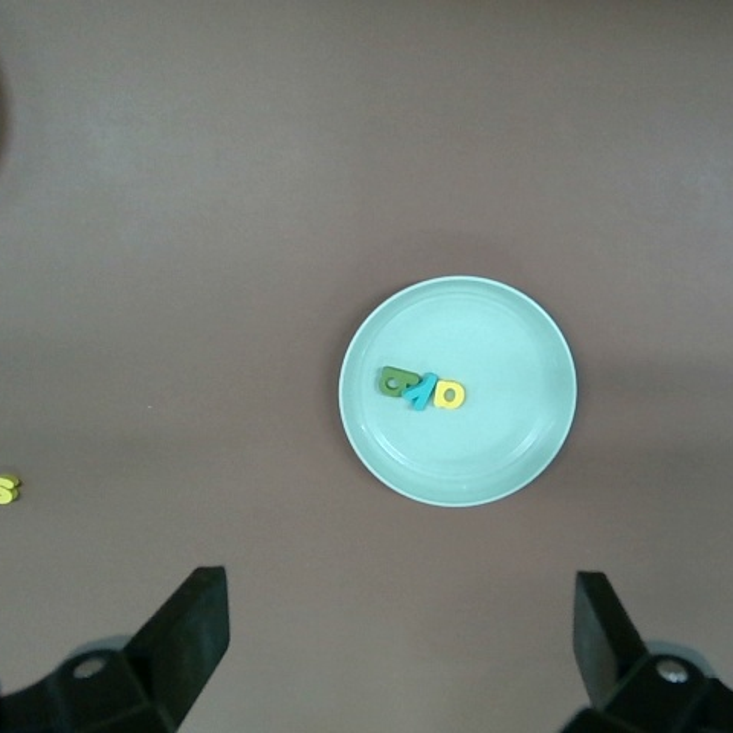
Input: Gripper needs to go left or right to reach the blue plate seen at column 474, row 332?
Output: Compared with the jaws, the blue plate seen at column 474, row 332 is off to the right.
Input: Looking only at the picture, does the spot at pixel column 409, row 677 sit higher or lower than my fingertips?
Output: In the picture, the spot at pixel column 409, row 677 appears lower than the fingertips.
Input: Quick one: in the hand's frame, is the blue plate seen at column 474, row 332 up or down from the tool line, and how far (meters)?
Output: Looking through the wrist camera, the vertical separation between the gripper's forward line and the blue plate seen at column 474, row 332 is 0.051 m up.
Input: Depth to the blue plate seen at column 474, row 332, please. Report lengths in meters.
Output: From the viewpoint of this photo, the blue plate seen at column 474, row 332 is 0.503 m away.
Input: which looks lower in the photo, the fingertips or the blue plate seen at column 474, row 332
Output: The fingertips are lower in the photo.
